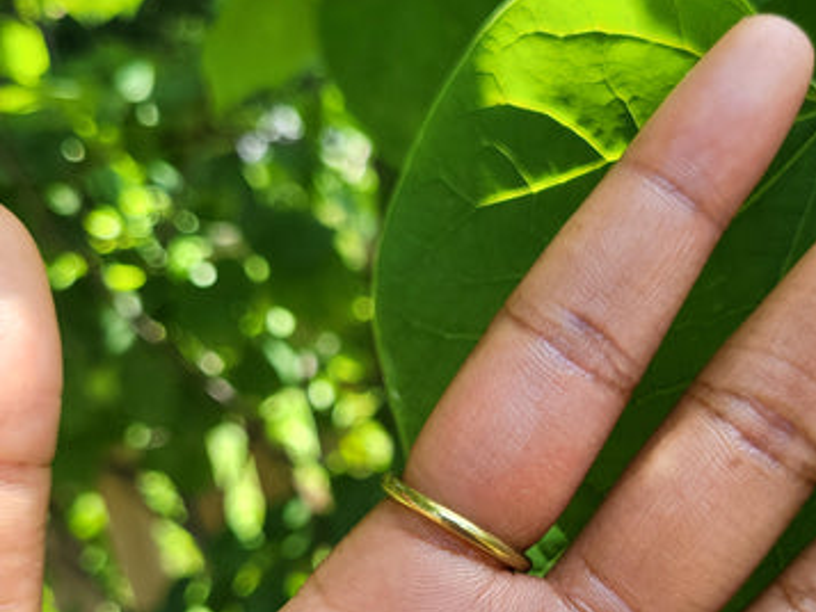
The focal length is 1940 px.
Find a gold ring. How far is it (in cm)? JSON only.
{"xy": [456, 524], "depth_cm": 24.1}
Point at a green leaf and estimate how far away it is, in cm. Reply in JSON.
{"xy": [529, 147], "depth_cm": 23.6}
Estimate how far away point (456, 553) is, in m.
0.243
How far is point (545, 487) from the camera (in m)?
0.242
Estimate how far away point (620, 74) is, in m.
0.236
